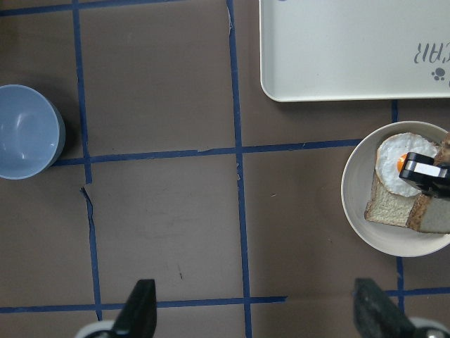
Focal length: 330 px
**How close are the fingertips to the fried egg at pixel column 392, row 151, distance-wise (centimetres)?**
roughly 39.5 cm

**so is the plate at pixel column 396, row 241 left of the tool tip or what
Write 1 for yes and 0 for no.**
0

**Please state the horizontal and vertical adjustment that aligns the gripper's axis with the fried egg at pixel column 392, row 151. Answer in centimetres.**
22.5 cm right / 5.0 cm up

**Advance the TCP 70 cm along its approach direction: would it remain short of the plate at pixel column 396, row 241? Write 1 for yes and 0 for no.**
0

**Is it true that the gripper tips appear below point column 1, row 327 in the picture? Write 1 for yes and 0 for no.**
0

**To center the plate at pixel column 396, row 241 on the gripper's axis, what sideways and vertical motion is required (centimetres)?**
24.1 cm right / 8.7 cm down

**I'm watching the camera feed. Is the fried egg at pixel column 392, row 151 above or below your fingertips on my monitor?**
above

